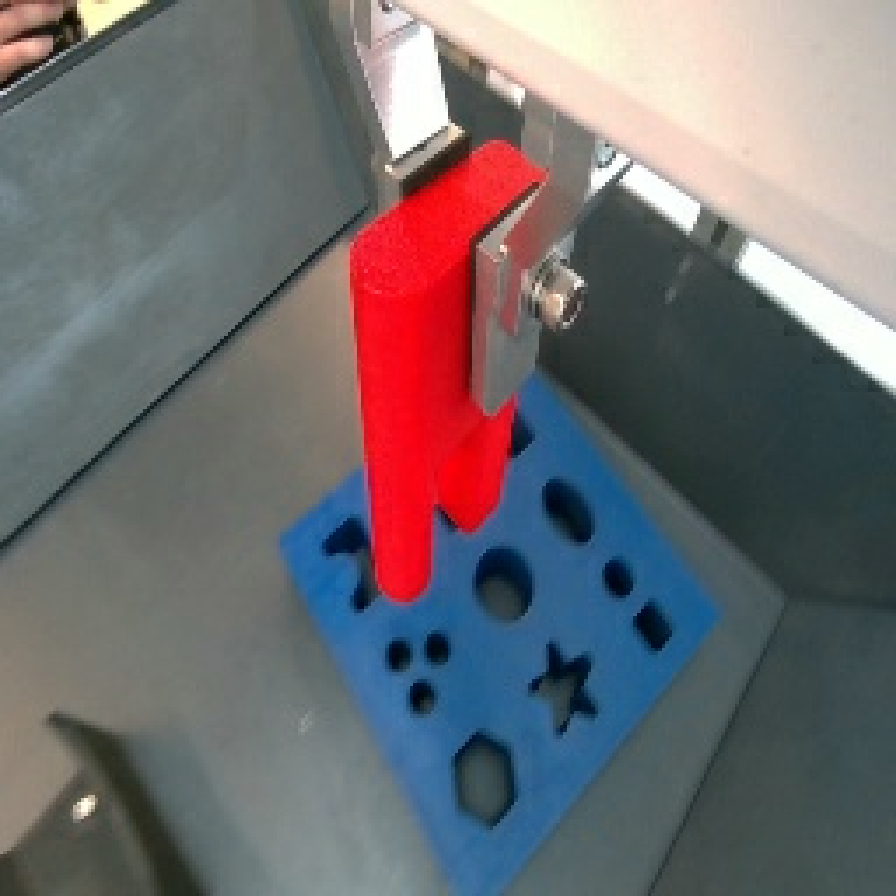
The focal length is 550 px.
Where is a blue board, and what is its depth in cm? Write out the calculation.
Position in the image: (540, 638)
Edge pixels: (366, 715), (672, 553)
Apparent span = √((672 − 366)² + (715 − 553)²) = 346 px
Actual span ≈ 23.4 cm
Distance = focal length × actual span ÷ apparent span = 550 × 23.4 ÷ 346 = 37.2 cm
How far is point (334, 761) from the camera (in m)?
0.39
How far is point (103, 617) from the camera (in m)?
0.43
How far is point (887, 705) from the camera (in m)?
0.34
